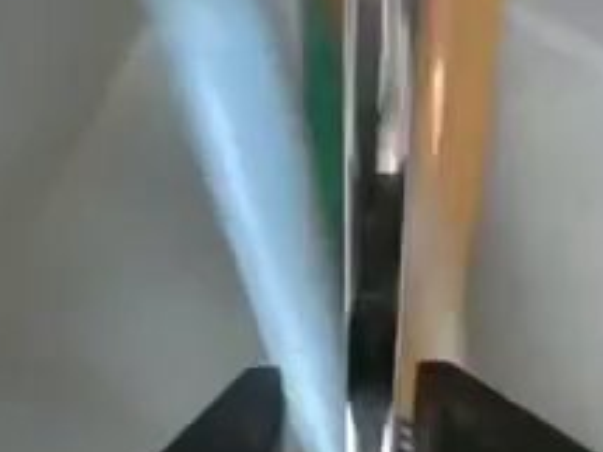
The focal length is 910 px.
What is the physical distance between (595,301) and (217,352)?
0.201 ft

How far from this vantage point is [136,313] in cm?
14.9

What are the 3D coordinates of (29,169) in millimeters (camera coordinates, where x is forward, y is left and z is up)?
(149, 45, 9)

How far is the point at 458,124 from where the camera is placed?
134mm

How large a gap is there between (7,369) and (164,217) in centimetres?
3.7

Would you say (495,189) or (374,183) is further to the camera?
(495,189)

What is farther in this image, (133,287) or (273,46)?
(133,287)

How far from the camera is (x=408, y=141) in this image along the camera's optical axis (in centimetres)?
11.9

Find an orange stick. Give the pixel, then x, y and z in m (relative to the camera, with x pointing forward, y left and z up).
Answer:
[461, 9], at (0.134, -0.023, 0.032)

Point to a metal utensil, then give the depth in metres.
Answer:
(377, 65), 0.116 metres

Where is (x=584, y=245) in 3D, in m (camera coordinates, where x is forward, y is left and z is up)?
(0.146, -0.045, -0.003)

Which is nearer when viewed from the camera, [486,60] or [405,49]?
[405,49]

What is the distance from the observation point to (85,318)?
15.0cm

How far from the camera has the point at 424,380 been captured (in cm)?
10.0

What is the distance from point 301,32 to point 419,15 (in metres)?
0.016

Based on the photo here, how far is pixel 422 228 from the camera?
0.127 meters

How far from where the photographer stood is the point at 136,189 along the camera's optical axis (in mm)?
148

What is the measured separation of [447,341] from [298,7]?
55mm

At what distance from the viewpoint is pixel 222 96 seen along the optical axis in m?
0.127
